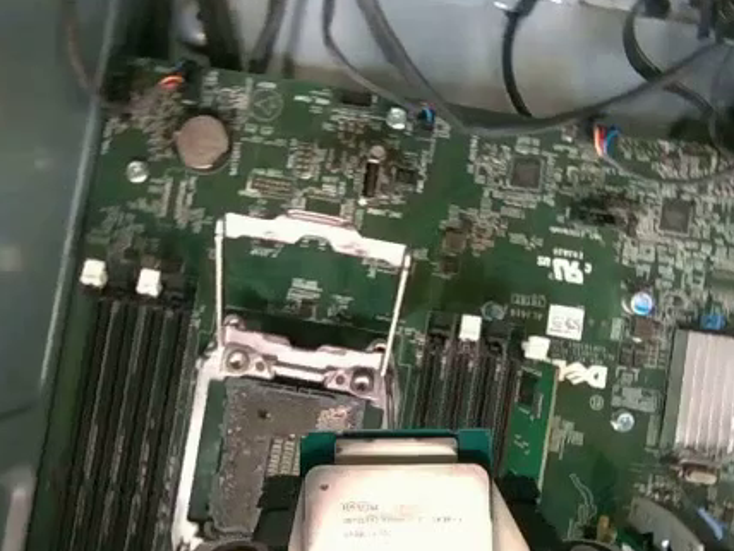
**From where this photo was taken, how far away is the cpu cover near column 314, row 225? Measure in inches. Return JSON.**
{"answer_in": 10.1}

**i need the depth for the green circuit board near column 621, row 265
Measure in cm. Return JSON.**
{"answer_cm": 25.7}

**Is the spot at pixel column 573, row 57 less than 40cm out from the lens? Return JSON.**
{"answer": true}

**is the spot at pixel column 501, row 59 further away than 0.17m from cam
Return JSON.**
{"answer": true}

